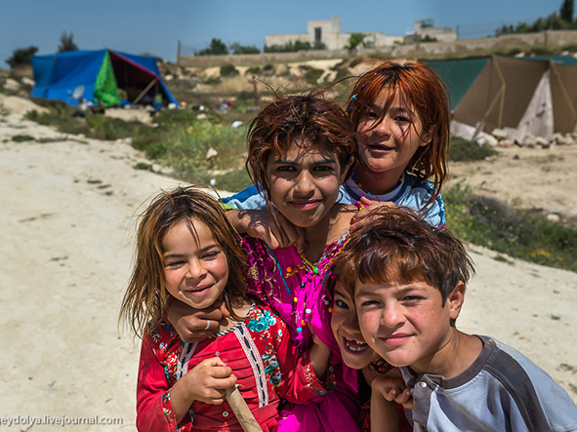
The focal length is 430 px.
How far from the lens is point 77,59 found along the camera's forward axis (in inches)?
684

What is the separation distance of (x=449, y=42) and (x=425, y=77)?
40.4 metres

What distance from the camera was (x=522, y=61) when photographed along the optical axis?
13137mm

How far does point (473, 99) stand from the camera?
520 inches

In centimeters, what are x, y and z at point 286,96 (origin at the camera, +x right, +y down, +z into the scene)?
(-1, -43, 154)

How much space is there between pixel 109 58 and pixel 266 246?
61.4 feet

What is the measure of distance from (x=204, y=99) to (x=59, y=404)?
2017 centimetres

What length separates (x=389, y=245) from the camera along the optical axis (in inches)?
47.5

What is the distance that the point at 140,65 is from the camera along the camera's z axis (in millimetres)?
18767

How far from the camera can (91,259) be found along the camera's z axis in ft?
15.3

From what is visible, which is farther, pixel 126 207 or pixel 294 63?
pixel 294 63

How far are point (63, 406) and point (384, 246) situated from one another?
2.43 meters

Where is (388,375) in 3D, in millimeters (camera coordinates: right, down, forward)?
(310, 498, 1343)

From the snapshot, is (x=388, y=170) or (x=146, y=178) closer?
(x=388, y=170)

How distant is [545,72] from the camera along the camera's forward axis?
1290cm

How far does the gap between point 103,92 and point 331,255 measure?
17.8 metres

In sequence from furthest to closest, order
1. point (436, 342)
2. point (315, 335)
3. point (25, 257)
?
point (25, 257)
point (315, 335)
point (436, 342)

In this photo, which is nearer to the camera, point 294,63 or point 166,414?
point 166,414

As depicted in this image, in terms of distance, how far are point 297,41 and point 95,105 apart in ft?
171

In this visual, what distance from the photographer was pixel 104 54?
17542 millimetres

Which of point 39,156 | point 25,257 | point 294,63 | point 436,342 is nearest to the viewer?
point 436,342

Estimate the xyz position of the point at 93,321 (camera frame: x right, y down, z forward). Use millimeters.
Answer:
(-1592, 861, 3590)

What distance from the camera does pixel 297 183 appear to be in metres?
1.38
